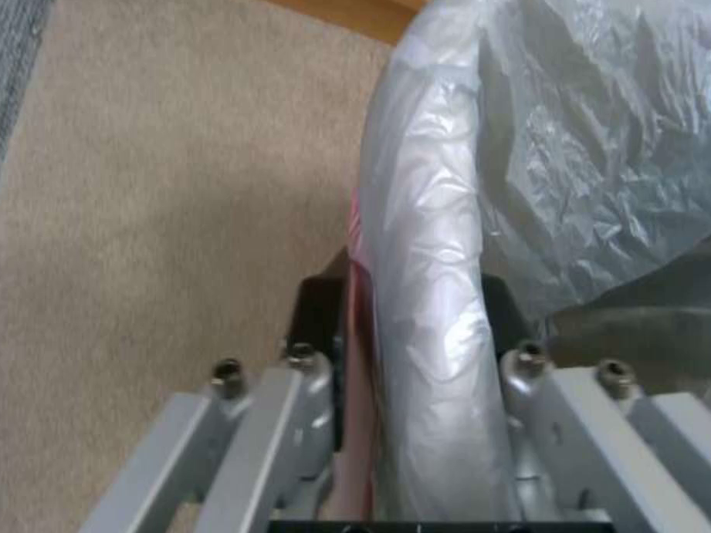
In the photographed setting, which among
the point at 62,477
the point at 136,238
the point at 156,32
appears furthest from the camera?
the point at 156,32

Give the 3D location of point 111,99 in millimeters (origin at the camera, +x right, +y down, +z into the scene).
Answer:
(-213, -109, 330)

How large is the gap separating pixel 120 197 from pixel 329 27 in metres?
0.253

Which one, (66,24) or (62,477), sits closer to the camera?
(62,477)

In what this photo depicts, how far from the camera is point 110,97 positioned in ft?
1.084

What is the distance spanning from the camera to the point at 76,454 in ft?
0.838

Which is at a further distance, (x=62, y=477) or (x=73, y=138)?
(x=73, y=138)

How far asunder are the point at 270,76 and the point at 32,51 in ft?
0.648

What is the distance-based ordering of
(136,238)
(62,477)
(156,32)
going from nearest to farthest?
(62,477) → (136,238) → (156,32)

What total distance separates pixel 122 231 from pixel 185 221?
0.047 meters

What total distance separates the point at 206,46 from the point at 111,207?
149mm

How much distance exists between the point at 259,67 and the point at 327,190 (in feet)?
0.387

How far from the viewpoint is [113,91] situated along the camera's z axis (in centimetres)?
33.2

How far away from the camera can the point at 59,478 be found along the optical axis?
249mm

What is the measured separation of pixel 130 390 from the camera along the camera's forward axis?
0.900 ft

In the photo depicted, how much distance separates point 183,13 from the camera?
36.9 centimetres

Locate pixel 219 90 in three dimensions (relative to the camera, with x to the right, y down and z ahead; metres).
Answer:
(-0.130, -0.127, 0.363)

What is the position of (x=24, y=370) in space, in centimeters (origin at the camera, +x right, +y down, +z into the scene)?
(-22.6, 5.3, 25.9)

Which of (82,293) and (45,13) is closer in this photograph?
(82,293)

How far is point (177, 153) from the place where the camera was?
1.102 ft

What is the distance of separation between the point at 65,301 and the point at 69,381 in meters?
0.045

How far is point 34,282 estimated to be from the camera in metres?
0.275

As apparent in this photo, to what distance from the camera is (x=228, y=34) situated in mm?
380
